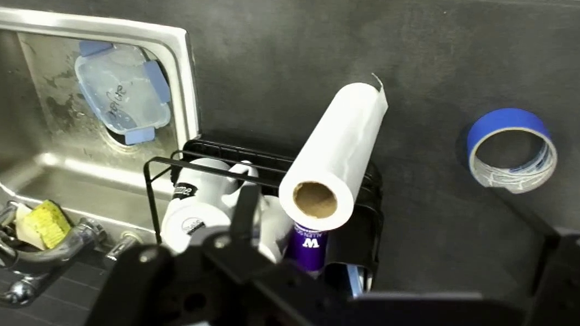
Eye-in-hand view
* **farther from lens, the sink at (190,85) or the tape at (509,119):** The sink.
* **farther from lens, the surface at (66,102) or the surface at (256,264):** The surface at (66,102).
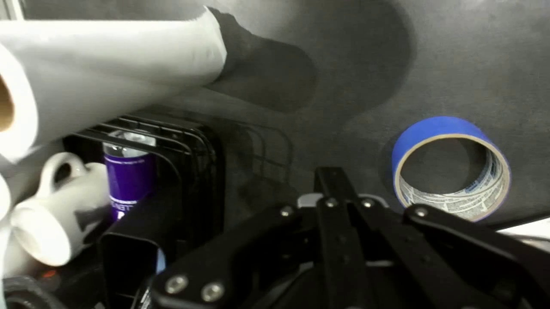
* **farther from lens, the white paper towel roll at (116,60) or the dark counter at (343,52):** The dark counter.
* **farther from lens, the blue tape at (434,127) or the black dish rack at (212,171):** The black dish rack.
